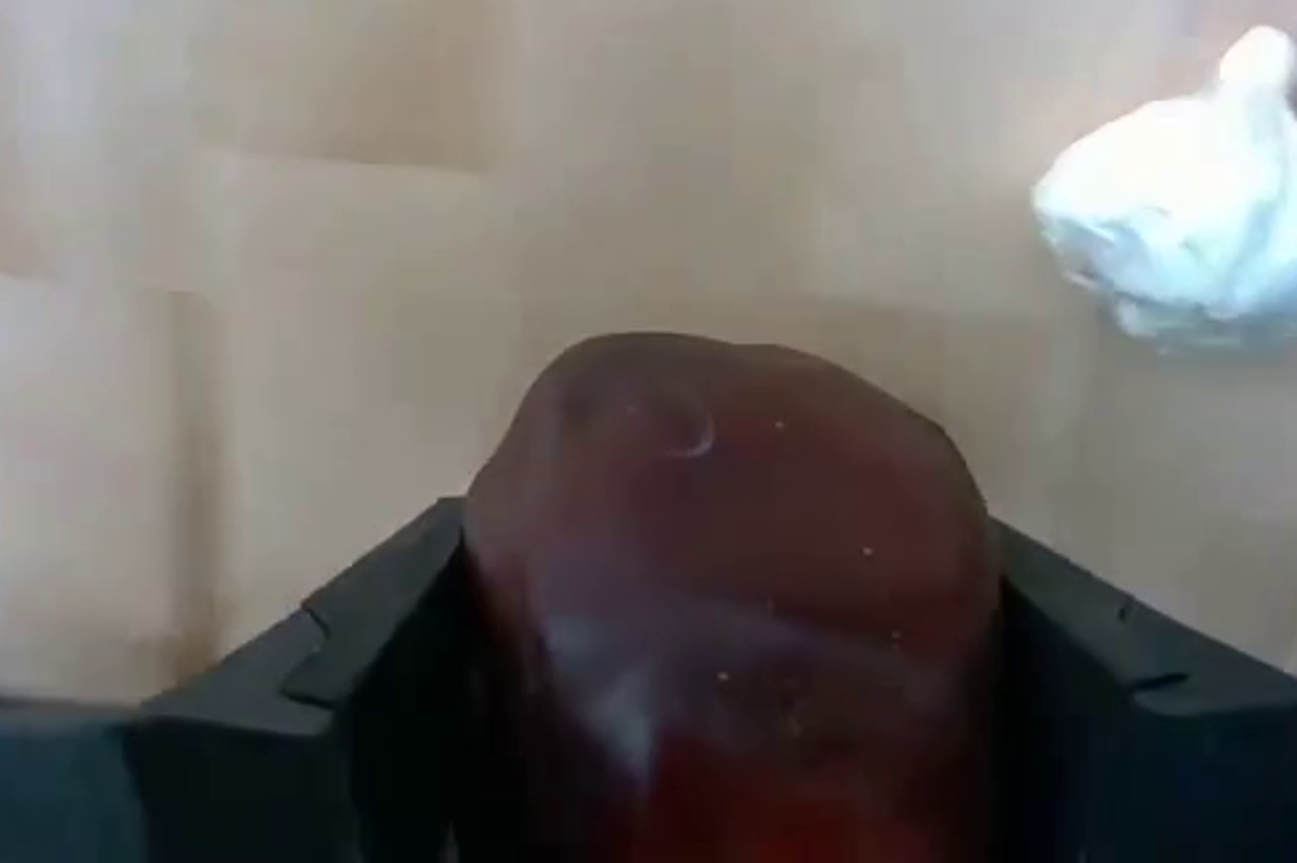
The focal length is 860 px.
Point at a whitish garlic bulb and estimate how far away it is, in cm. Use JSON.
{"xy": [1192, 199], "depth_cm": 10.0}
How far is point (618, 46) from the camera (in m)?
0.120
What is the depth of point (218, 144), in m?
0.127
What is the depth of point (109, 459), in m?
0.146
